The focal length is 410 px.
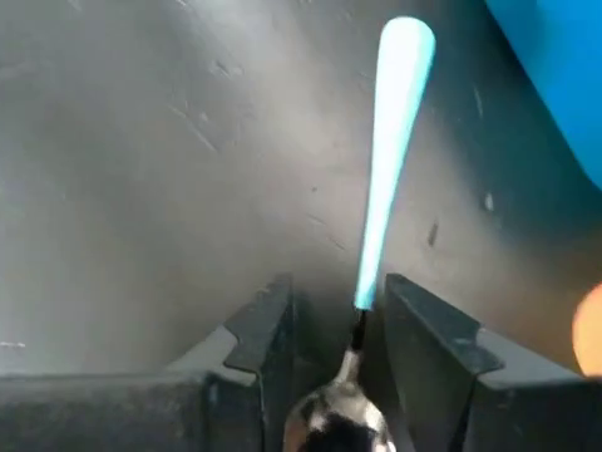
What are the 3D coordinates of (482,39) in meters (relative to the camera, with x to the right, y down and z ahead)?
(0.060, -0.061, 0.133)

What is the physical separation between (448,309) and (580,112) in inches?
3.38

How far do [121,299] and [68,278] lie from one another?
0.02 metres

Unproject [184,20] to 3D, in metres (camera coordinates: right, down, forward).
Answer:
(-0.041, -0.072, 0.143)

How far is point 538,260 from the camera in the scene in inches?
4.74

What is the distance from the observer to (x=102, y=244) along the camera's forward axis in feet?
0.43

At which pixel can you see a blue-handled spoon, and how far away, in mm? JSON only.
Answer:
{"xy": [391, 150], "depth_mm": 129}

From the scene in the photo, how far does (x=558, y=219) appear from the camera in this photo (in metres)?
0.12

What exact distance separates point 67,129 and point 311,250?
9.3 cm

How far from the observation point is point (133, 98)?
0.14 m

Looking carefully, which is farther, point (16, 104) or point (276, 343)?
point (16, 104)

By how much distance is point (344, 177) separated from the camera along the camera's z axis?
12.9 centimetres

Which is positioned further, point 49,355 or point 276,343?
point 49,355

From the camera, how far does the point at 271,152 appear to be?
132 millimetres

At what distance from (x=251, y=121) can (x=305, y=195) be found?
0.03 meters

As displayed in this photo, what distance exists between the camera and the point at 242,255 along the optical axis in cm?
12.8

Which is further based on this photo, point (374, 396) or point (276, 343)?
point (374, 396)

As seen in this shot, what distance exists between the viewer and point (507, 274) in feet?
0.40
